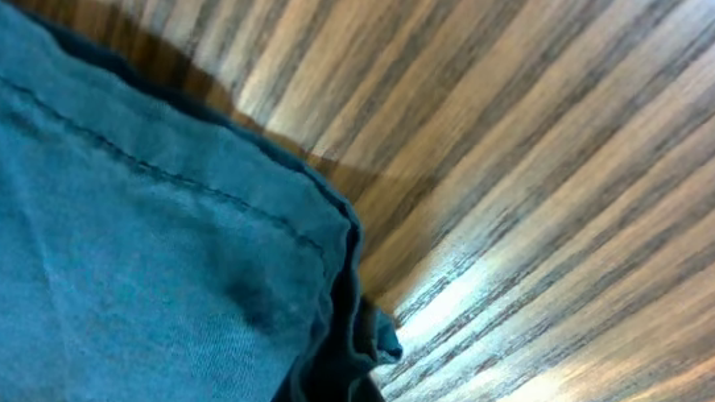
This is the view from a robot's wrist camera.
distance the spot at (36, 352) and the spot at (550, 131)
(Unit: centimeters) Around 11.9 centimeters, point to point.
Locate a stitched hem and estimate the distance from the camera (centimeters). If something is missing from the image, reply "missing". (155, 174), 7.1 centimeters
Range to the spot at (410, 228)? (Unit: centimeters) Around 7.6 centimeters.
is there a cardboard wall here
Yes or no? no
